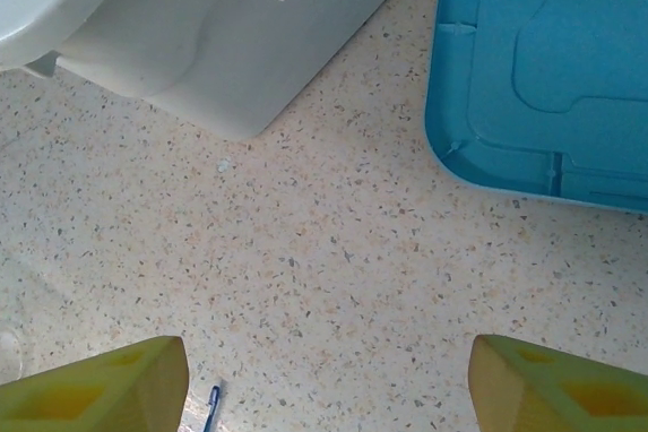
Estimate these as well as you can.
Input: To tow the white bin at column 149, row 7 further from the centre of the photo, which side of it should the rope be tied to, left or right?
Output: left
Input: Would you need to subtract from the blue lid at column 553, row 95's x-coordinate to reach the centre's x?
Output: yes
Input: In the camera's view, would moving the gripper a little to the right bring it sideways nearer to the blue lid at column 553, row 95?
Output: yes
